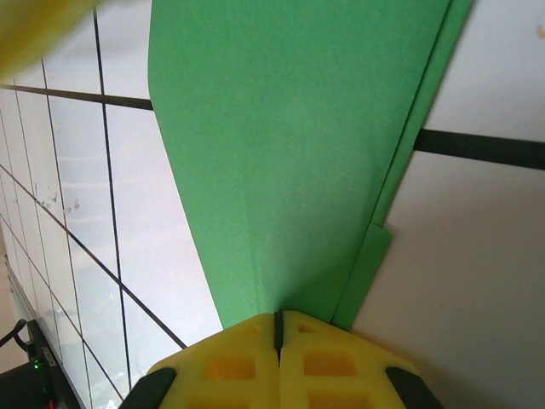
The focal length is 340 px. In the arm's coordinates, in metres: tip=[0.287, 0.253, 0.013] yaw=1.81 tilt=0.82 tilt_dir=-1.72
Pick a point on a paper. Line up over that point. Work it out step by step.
Paper: at (298, 153)
Going straight down, the gripper lands at: (288, 327)
Gap right in the image ≈ 0.007 m
Gap up in the image ≈ 0.049 m
Image right, in the arm's axes = (cos(yaw), sin(yaw)) = (cos(1.81), sin(1.81)) = (-0.237, 0.972)
Image up, in the arm's axes = (-sin(yaw), cos(yaw)) = (-0.972, -0.237)
Move = gap right × image right + gap up × image up = 0.007 × (-0.237, 0.972) + 0.049 × (-0.972, -0.237) = (-0.049, -0.005) m
Target = tip + move = (0.287, 0.253) + (-0.049, -0.005) = (0.238, 0.248) m
Length of the move = √((-0.049)² + (-0.005)²) = 0.049 m
Lined up before the move (within 0.02 m)? 0.049 ≥ 0.02, so no
